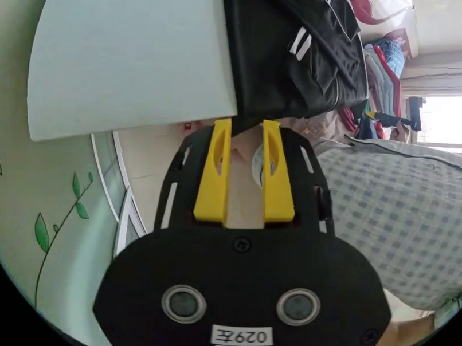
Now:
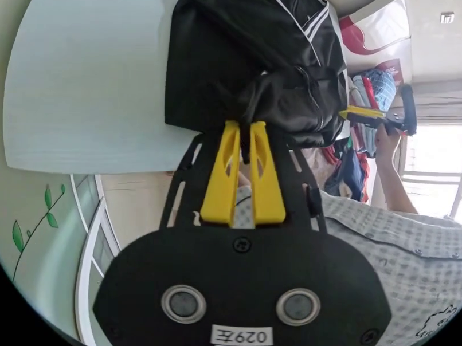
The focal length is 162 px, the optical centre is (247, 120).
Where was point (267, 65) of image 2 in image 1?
[303, 22]
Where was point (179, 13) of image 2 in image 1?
out of view
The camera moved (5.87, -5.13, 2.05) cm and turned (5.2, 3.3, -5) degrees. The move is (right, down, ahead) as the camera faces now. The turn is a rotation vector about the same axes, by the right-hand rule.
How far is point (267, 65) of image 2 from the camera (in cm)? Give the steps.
Same point in image 1: (303, 22)
Lens distortion: too large to triangulate
Depth by eye: about 21.8 cm
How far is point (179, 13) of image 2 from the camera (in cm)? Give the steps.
Same point in image 1: out of view, so can't triangulate
Depth by eye: about 16.1 cm
